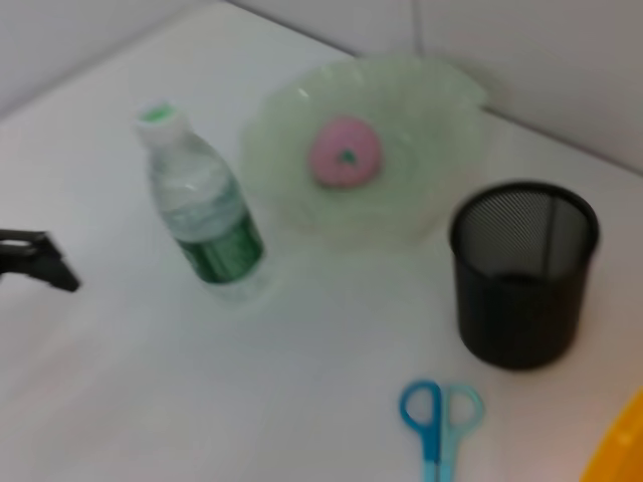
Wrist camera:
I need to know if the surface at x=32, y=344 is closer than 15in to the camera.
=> Nope.
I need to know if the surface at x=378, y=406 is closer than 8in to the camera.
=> Nope.
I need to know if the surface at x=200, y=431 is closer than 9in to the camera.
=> Nope.
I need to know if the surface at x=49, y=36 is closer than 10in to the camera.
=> Nope.
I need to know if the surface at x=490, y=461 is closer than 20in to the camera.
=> Yep.
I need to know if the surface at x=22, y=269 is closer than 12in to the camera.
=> Nope.
